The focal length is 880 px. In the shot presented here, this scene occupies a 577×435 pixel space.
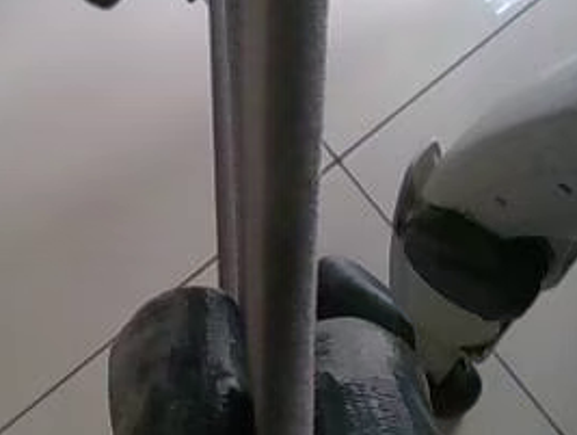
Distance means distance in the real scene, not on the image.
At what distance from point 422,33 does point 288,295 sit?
0.905 m

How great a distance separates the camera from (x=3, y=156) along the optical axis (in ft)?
2.639

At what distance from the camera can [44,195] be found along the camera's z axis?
805 millimetres

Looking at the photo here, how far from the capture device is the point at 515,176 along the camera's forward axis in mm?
408

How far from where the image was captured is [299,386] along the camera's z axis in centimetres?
6.6

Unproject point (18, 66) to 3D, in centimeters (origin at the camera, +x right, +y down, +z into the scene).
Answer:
(-26.0, -14.4, 81.9)

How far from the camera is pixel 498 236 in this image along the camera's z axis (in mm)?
456

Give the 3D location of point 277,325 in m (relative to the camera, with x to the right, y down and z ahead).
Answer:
(-0.001, 0.008, 0.064)

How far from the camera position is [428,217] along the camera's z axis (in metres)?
0.476

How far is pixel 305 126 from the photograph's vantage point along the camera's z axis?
6.2 centimetres

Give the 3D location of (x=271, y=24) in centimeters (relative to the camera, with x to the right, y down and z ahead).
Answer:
(-0.1, -1.3, 6.2)

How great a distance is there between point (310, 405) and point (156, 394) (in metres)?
0.013

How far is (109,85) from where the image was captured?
831 millimetres

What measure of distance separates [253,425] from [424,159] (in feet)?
1.381

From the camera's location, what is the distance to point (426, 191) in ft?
1.564
